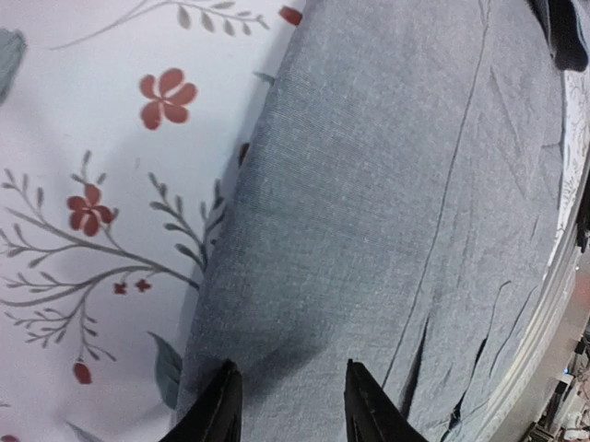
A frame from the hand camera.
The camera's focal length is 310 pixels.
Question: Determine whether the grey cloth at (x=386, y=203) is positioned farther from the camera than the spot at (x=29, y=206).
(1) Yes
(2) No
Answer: (1) Yes

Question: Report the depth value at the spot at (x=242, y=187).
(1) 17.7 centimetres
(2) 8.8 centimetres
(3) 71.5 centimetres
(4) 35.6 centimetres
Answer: (2) 8.8 centimetres

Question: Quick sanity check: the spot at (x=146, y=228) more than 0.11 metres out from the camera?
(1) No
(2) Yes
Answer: (1) No

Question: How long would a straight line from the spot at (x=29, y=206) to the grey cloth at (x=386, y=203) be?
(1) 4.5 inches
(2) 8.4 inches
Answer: (1) 4.5 inches

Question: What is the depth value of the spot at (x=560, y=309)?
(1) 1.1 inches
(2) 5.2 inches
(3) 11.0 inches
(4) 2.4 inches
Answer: (3) 11.0 inches

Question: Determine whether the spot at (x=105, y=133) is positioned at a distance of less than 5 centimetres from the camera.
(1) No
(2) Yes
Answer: (1) No

